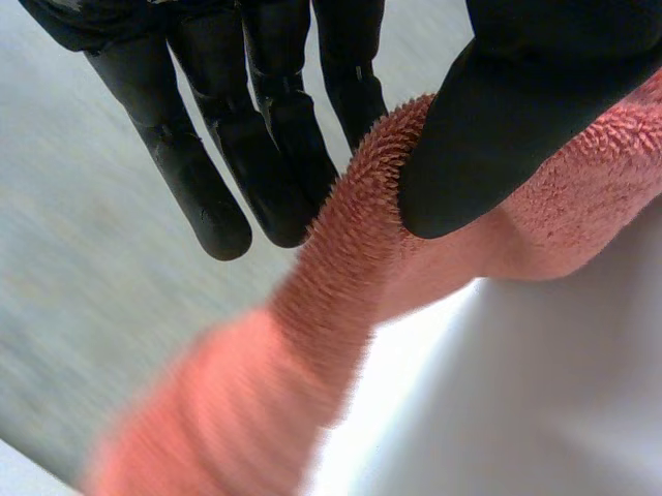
The surface at (67, 258) is at a depth of 0.591 meters.
As the crow flies, the surface at (6, 339) to the surface at (60, 398) is 0.112 meters.
The distance from the camera to the surface at (88, 69) comes out to 0.605 meters.
